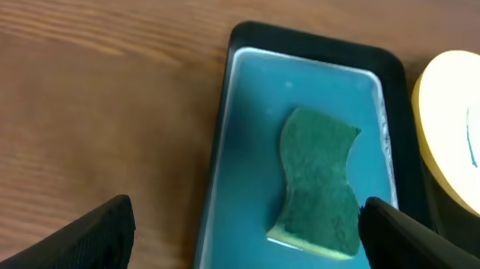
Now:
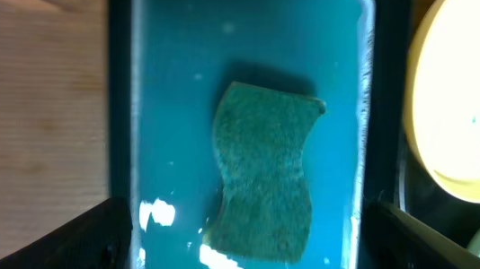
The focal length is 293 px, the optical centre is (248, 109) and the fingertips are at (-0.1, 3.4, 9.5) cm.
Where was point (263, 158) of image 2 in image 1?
[320, 158]
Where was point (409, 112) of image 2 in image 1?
[423, 141]
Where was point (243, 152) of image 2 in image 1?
[304, 155]
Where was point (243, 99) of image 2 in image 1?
[304, 117]
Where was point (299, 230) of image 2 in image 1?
[353, 224]
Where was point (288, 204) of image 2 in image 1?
[341, 200]
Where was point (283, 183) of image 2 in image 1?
[336, 182]
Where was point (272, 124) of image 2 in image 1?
[325, 135]
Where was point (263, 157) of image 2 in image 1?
[320, 157]
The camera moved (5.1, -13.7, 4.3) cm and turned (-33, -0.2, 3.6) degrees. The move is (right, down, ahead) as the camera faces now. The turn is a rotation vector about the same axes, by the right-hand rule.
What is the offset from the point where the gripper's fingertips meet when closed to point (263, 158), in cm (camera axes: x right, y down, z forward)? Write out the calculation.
Same point in image 1: (320, 158)
Lens distortion: small
Corrected for the turn = (320, 158) rotated by (33, 0.2, -3.6) degrees = (324, -24)
Disparity in y = -24 - 158 = -182 px
Pixels from centre = -24 - 109 = -133 px
Depth = (focal length * move down - pixels from centre * move ahead) / disparity = (293 * (-13.7) - (-133) * 4.3) / (-182) = (-4014.1 - (-571.9)) / (-182) = -3442.2 / (-182) = 18.9 cm
Right of the camera = (x - centre x) * depth / focal length = (263 - 248) * 18.9 / 293 = 1.0 cm
Down from the camera = (y - centre y) * depth / focal length = (158 - 109) * 18.9 / 293 = 3.2 cm
Offset = (right, down, depth) - fingertips = (1.0, 3.2, 18.9) - (-0.1, 3.4, 9.5) = (1.1, -0.2, 9.4) cm
Between the fingers? no
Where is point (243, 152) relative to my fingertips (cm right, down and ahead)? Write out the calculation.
Same point in image 1: (304, 155)
Lens distortion: small
Corrected for the turn = (304, 155) rotated by (33, 0.2, -3.6) degrees = (307, -26)
Disparity in y = -26 - 152 = -178 px
Pixels from centre = -26 - 109 = -135 px
Depth = (focal length * move down - pixels from centre * move ahead) / disparity = (293 * (-13.7) - (-135) * 4.3) / (-178) = (-4014.1 - (-580.5)) / (-178) = -3433.6 / (-178) = 19.3 cm
Right of the camera = (x - centre x) * depth / focal length = (243 - 248) * 19.3 / 293 = -0.3 cm
Down from the camera = (y - centre y) * depth / focal length = (152 - 109) * 19.3 / 293 = 2.8 cm
Offset = (right, down, depth) - fingertips = (-0.3, 2.8, 19.3) - (-0.1, 3.4, 9.5) = (-0.2, -0.6, 9.8) cm
Between the fingers? no
